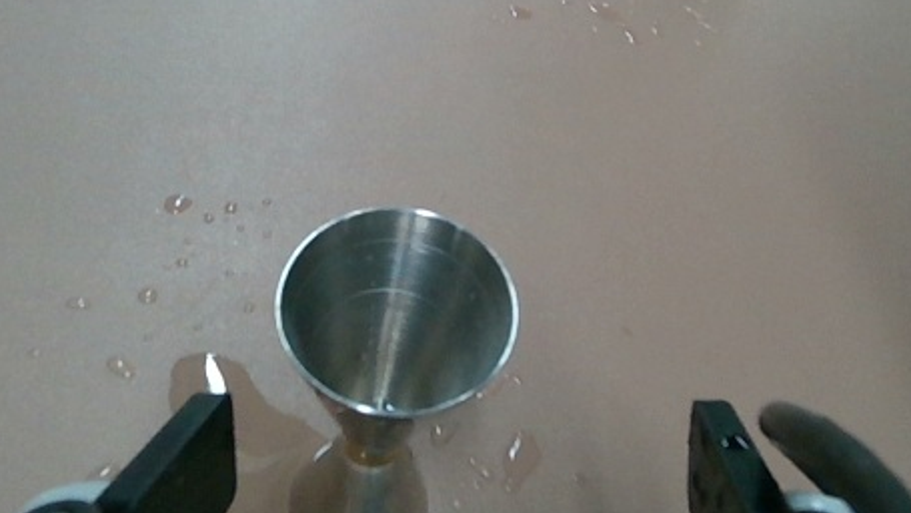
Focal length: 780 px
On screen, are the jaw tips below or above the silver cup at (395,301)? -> below
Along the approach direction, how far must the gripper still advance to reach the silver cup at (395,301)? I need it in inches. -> 0.9
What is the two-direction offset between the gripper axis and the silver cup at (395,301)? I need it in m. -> 0.017 to the left and 0.023 up
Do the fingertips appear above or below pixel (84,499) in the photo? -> above
